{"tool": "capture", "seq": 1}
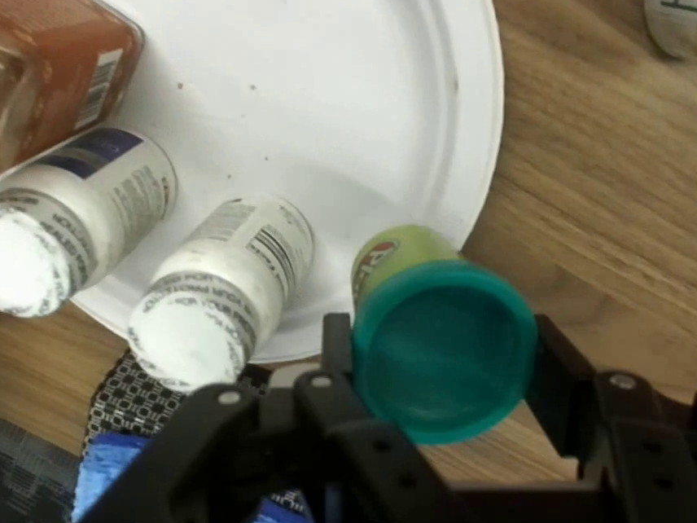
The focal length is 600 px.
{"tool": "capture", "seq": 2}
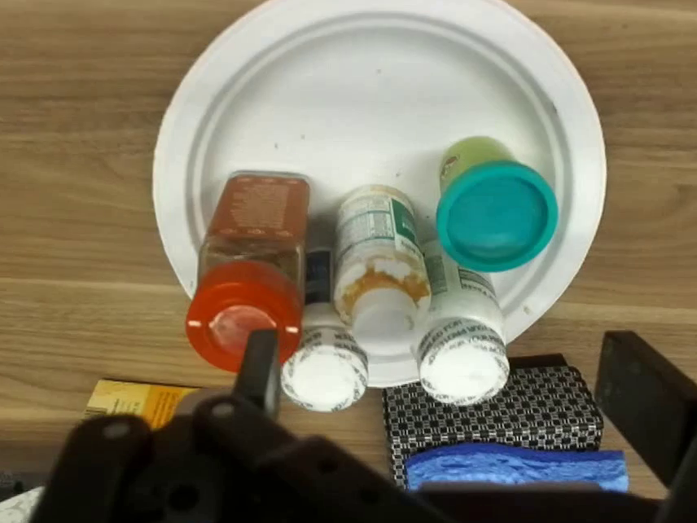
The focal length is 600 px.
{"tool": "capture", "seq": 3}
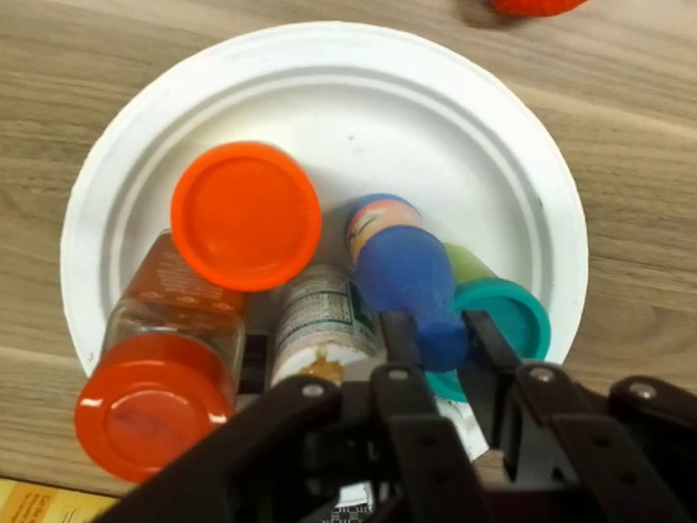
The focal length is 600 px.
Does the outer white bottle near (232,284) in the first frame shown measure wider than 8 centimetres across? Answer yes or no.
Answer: no
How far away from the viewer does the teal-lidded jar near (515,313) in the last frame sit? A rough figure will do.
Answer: Its depth is about 20 centimetres.
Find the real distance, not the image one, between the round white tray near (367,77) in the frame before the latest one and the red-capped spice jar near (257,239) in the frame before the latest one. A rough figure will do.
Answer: approx 10 centimetres
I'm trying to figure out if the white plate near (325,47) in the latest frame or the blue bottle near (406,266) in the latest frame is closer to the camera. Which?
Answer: The closer one is the blue bottle.
